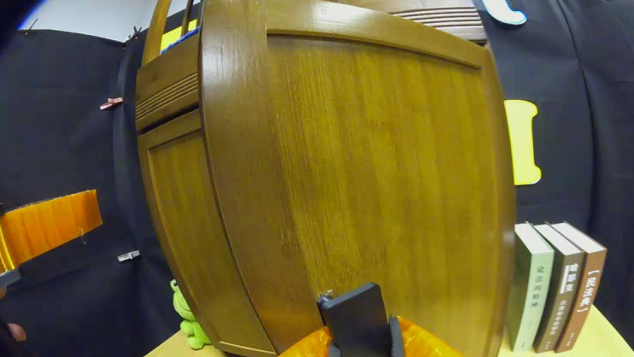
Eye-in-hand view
Q: Check whether the distance from the camera to the surface at (364, 294) is below 20cm.
A: yes
Q: Check whether the distance from the camera to the surface at (566, 278) is below 20cm.
A: no
Q: Check whether the distance from the camera to the surface at (397, 345) is below 20cm.
A: yes
